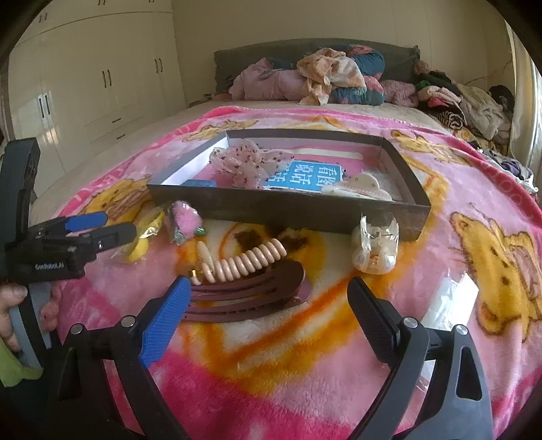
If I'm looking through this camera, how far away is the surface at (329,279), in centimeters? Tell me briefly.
Looks like 14.9 centimeters.

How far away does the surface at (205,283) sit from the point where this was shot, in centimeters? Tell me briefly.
Maybe 15.2 centimeters.

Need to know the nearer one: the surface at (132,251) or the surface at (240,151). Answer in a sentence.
The surface at (132,251) is the nearer one.

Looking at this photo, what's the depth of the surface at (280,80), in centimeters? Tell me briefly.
Looks like 107.9 centimeters.

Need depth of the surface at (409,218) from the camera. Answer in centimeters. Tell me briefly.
Around 15.0 centimeters.

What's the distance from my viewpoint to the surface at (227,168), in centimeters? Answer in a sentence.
It's about 24.8 centimeters away.

